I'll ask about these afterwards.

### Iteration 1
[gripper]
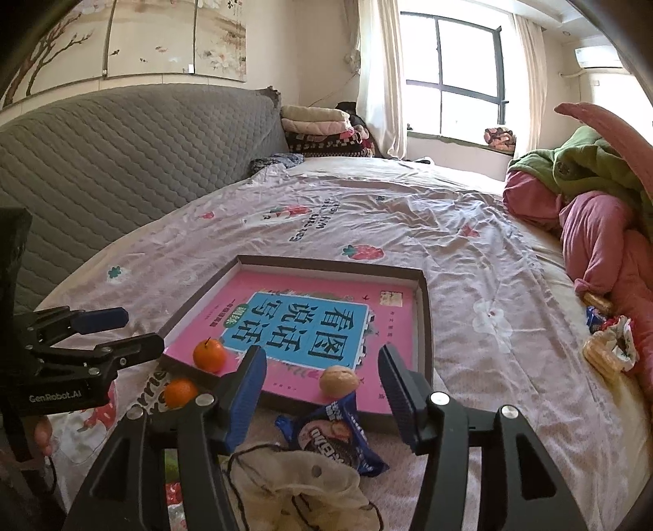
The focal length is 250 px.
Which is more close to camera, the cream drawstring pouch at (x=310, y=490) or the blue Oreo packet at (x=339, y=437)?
the cream drawstring pouch
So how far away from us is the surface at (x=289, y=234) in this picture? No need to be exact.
approx. 21 inches
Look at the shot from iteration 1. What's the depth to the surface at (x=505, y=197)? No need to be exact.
approx. 27 inches
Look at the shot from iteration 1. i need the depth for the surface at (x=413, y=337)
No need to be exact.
approx. 11 inches

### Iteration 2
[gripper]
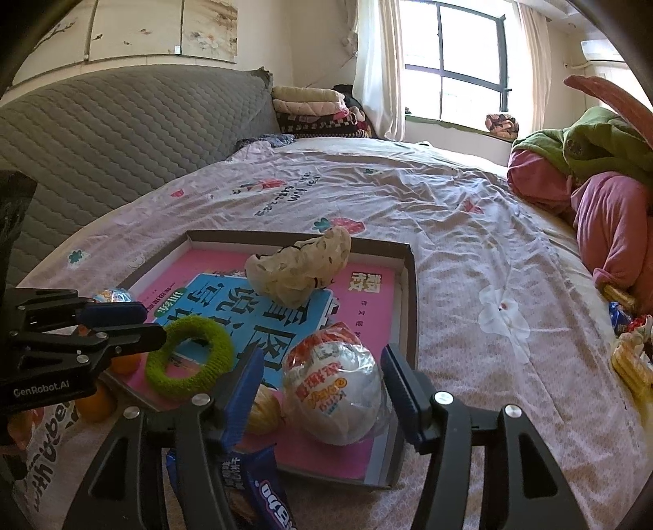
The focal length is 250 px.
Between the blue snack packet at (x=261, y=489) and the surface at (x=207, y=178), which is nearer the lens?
the blue snack packet at (x=261, y=489)
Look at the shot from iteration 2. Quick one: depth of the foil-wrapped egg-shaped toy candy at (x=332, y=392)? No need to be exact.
approx. 4 inches
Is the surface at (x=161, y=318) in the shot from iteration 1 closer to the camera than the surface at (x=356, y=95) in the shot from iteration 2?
yep
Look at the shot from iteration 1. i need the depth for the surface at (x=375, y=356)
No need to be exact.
approx. 10 inches
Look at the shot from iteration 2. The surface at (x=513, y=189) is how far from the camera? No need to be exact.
approx. 23 inches
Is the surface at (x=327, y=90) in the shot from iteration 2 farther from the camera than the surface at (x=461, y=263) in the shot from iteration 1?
yep
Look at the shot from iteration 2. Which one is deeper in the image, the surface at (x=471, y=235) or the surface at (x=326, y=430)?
the surface at (x=471, y=235)
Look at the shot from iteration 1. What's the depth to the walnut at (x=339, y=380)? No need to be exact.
approx. 8 inches
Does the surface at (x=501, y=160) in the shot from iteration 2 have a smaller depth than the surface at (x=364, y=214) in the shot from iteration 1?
nope
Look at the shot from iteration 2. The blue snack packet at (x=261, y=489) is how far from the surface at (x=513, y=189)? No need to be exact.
approx. 35 inches
